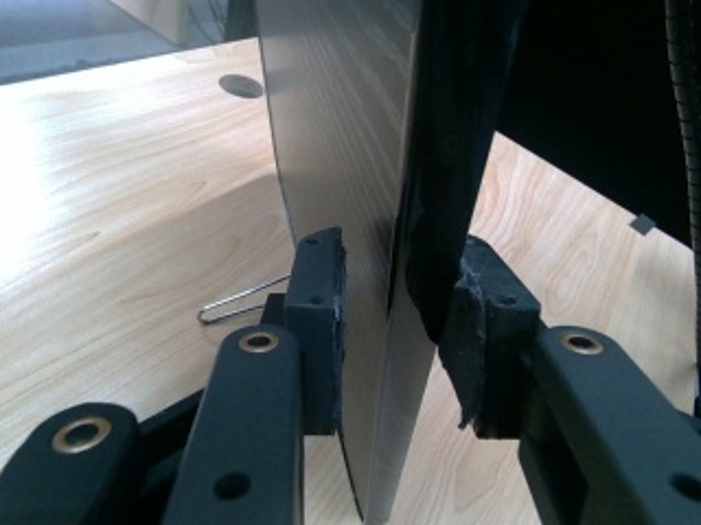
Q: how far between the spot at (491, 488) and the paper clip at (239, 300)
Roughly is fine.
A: 191 mm.
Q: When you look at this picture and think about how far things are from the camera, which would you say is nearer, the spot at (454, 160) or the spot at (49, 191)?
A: The spot at (454, 160).
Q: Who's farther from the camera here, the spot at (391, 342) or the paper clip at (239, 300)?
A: The paper clip at (239, 300).
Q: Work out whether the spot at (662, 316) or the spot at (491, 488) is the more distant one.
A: The spot at (662, 316).
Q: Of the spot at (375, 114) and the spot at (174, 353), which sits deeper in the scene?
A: The spot at (174, 353).
